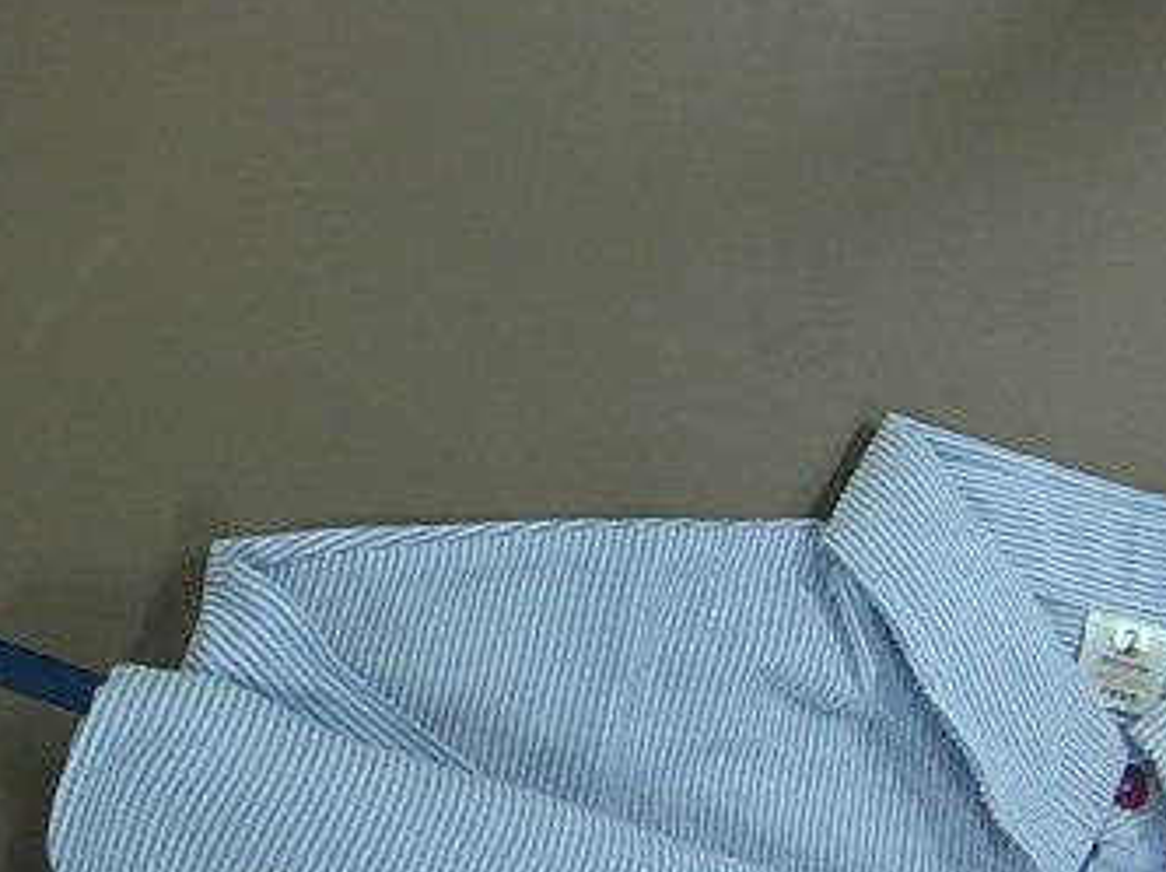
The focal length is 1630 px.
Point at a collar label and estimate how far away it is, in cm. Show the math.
Pixel: (1125, 649)
Edges: (1115, 713), (1131, 617)
Apparent span = √((1131 - 1115)² + (713 - 617)²) = 97 px
Actual span ≈ 2.6 cm
Depth = focal length · actual span / apparent span = 1630 · 2.6 / 97 = 43.7 cm
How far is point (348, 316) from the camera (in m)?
0.406
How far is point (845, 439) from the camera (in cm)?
43.2
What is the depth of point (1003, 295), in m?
0.450
